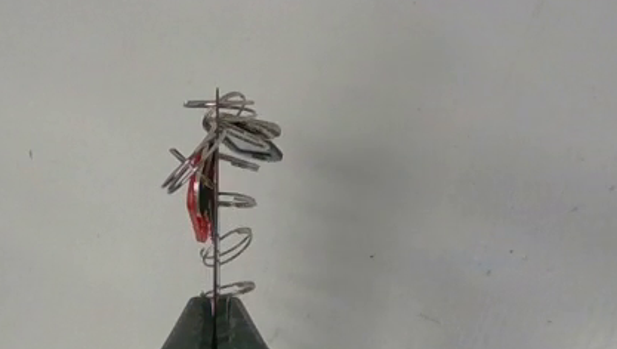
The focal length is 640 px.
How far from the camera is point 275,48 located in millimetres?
398

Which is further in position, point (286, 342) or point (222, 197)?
point (222, 197)

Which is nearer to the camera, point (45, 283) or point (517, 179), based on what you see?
point (517, 179)

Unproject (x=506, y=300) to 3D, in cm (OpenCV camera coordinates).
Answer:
(9.7, 6.4, 32.8)

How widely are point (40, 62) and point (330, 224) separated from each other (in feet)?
0.84

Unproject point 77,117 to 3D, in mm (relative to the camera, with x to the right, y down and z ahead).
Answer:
(-164, -41, 438)

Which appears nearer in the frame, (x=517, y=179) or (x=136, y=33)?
(x=517, y=179)

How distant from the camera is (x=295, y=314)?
0.36 meters

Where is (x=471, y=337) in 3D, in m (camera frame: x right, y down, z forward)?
(0.081, 0.083, 0.329)

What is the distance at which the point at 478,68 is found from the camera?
0.36 m

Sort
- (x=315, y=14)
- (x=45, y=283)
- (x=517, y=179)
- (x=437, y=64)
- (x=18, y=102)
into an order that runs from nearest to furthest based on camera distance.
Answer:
(x=517, y=179), (x=437, y=64), (x=315, y=14), (x=45, y=283), (x=18, y=102)

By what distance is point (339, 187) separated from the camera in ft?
1.20

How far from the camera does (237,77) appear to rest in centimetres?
40.3

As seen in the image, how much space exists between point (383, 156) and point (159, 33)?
7.00 inches

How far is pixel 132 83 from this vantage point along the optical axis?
1.406 ft

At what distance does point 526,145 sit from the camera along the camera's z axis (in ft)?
1.12

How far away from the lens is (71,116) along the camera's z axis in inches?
17.36

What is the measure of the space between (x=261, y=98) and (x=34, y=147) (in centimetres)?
17.9

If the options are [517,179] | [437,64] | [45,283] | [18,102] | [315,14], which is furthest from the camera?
[18,102]

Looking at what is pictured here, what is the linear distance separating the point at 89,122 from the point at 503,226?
0.28 meters

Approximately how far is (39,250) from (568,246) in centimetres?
33.1

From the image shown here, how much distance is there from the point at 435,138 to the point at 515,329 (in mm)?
106

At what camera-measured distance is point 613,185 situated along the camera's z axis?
0.33 m
